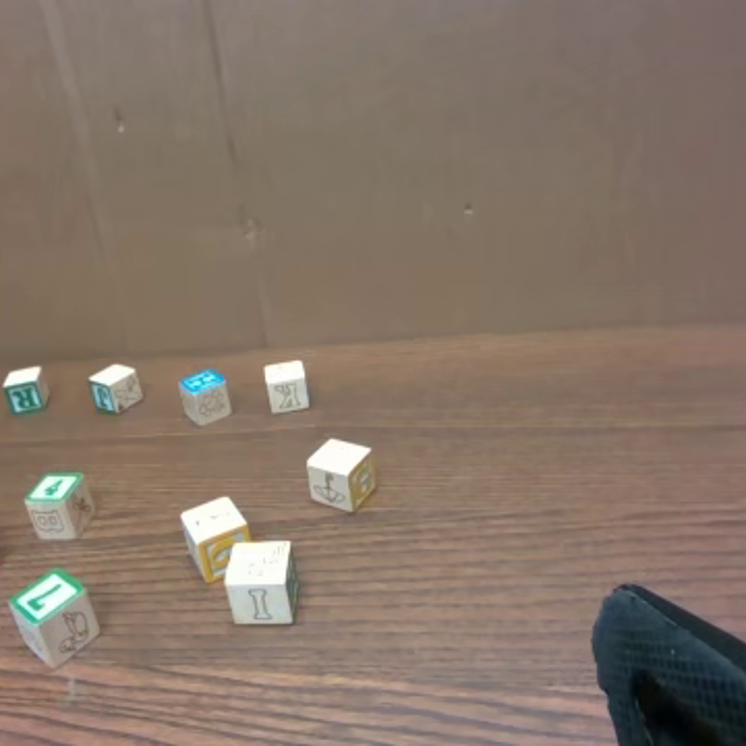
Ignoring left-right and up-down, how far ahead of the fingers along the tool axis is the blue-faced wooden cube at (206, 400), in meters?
0.398 meters

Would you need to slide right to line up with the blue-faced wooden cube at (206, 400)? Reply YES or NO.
NO

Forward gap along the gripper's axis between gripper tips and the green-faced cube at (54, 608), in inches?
7.0 inches

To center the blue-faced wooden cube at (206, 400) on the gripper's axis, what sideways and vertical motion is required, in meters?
left 0.058 meters and down 0.170 meters

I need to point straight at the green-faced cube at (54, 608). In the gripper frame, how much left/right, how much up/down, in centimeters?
left 10.9 centimeters and down 17.1 centimeters

